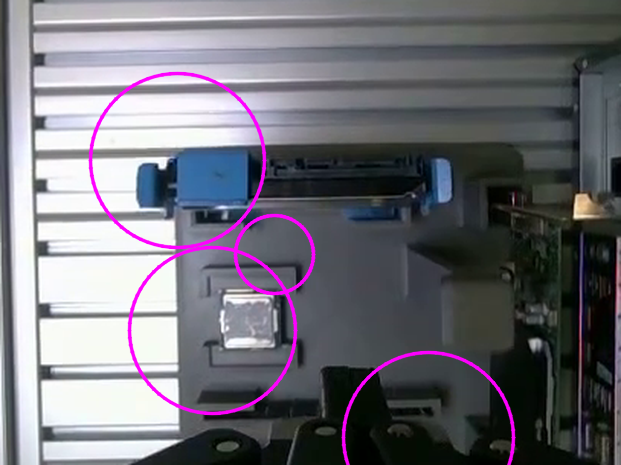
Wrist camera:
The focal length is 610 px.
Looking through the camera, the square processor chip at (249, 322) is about 36.2 centimeters away.
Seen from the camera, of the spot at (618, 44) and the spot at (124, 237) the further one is the spot at (124, 237).
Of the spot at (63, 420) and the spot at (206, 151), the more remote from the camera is the spot at (63, 420).
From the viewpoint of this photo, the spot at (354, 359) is 37.6 centimeters away.
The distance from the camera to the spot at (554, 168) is 37.8 centimeters.
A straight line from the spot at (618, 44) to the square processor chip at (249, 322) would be 25.8 centimeters long.
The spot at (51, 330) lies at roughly 38.2 centimeters from the camera.
